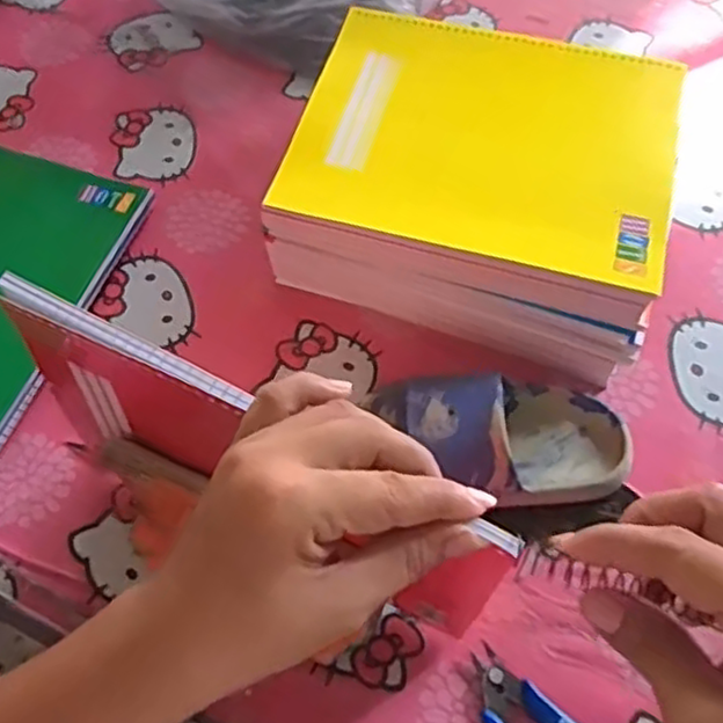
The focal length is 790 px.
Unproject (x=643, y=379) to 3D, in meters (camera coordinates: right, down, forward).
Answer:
(0.192, 0.010, 0.557)

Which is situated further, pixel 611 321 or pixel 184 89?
pixel 184 89

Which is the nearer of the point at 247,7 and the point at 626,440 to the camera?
the point at 626,440

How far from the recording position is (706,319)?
1.886 feet

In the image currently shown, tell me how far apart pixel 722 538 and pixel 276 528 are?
0.486 feet

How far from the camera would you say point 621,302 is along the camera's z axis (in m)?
0.492

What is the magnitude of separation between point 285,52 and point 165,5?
0.450 ft

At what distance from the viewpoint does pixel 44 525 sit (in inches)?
19.89

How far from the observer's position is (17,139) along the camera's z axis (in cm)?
65.6

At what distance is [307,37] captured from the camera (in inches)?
26.42

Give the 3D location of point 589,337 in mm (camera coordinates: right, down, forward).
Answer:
(145, -17, 517)

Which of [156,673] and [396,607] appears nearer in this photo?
[156,673]

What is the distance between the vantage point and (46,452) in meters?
0.528

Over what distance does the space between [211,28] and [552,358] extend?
0.445 meters

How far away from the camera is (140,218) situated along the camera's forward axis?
1.987ft

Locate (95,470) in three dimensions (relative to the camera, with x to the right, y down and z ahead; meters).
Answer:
(-0.176, 0.071, 0.520)

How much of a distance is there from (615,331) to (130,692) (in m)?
0.361

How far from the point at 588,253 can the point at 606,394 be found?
0.107 meters

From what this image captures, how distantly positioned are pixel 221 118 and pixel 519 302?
315 millimetres

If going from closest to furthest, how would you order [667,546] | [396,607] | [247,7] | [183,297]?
[667,546]
[396,607]
[183,297]
[247,7]

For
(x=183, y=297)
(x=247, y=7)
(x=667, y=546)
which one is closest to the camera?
(x=667, y=546)

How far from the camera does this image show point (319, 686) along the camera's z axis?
0.468 metres

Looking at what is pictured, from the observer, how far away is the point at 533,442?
515mm
